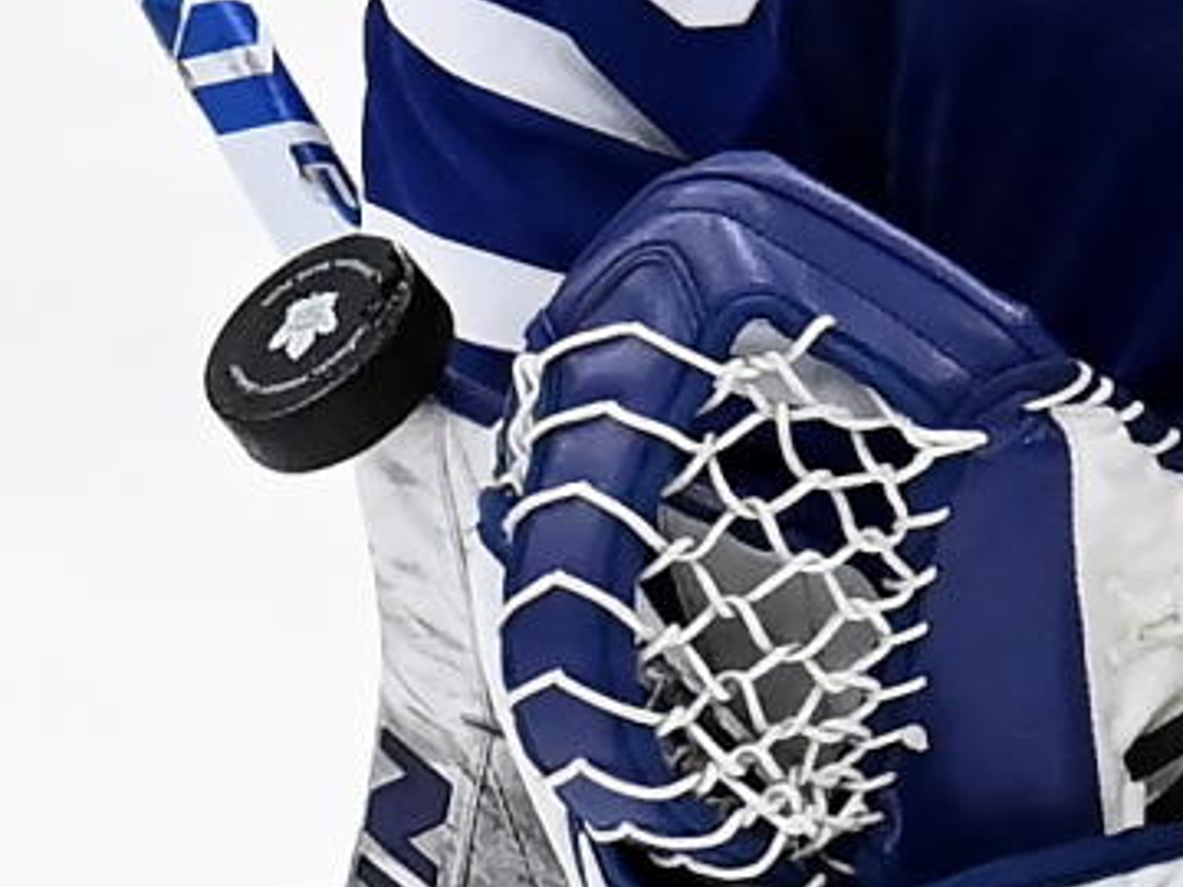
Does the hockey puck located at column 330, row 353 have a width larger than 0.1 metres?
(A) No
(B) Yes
(A) No
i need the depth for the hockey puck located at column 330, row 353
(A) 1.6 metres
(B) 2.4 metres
(A) 1.6 metres
